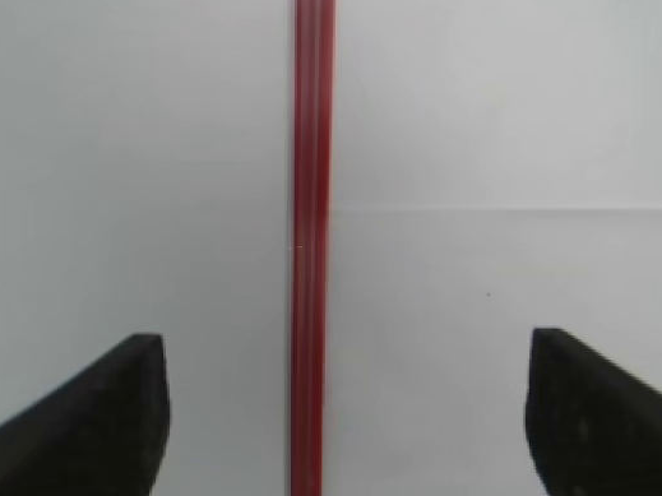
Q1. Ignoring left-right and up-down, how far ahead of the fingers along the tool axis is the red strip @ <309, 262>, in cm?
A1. About 7.3 centimeters, forward only.

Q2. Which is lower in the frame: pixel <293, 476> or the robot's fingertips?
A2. Pixel <293, 476> is lower in the frame.

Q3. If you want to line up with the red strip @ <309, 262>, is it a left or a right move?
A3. The red strip @ <309, 262>? left.

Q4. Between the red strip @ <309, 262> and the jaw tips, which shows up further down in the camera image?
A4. The jaw tips are further down in the camera image.

